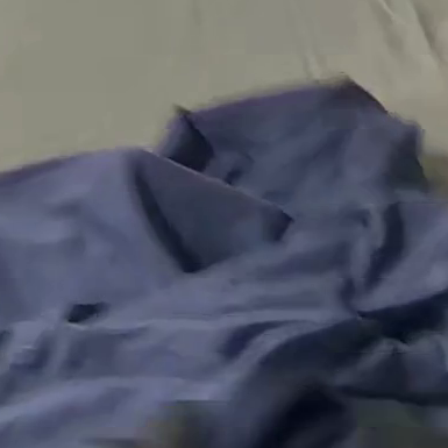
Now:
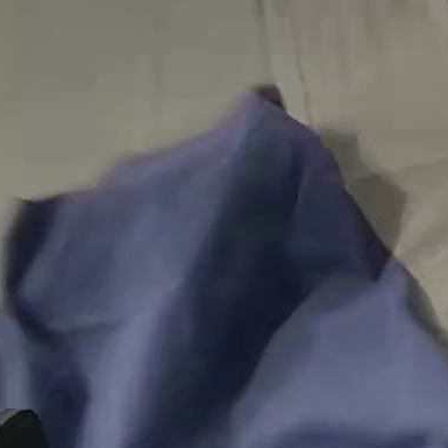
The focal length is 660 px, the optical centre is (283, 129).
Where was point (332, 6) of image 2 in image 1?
[359, 67]
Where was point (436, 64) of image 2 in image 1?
[431, 89]
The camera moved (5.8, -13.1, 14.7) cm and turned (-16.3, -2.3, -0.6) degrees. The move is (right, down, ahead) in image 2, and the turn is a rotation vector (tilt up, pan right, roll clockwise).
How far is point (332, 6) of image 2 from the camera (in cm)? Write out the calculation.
Match in image 1: (359, 67)
Lens distortion: small
Corrected for the turn = (359, 67) rotated by (16.3, 2.3, 0.6) degrees = (394, -133)
Shift in y = -133 − 6 = -139 px
Pixels from centre = -133 − 129 = -262 px
Depth = (focal length × move down − pixels from centre × move ahead) / shift = (660 × (-13.1) − (-262) × 14.7) / (-139) = (-8646 − (-3851.4)) / (-139) = -4794.6 / (-139) = 34.5 cm
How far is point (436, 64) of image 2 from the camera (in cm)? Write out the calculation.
Match in image 1: (431, 89)
Lens distortion: small
Corrected for the turn = (431, 89) rotated by (16.3, 2.3, 0.6) degrees = (471, -108)
Shift in y = -108 − 64 = -172 px
Pixels from centre = -108 − 129 = -237 px
Depth = (focal length × move down − pixels from centre × move ahead) / shift = (660 × (-13.1) − (-237) × 14.7) / (-172) = (-8646 − (-3483.9)) / (-172) = -5162.1 / (-172) = 30.0 cm
